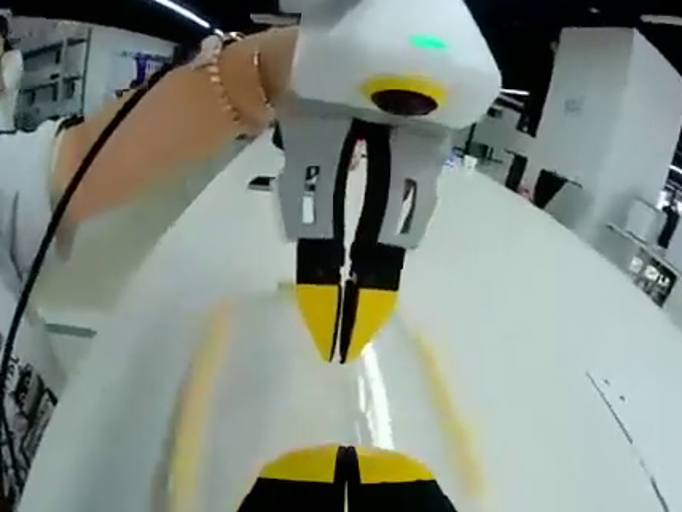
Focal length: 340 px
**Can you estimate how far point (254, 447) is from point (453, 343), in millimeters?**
about 236 mm

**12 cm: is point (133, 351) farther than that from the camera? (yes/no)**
yes

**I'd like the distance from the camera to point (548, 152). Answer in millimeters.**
about 2717 mm

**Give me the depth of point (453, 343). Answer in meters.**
about 0.34 m

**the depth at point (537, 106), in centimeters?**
about 290 cm

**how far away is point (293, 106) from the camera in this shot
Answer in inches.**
about 6 in

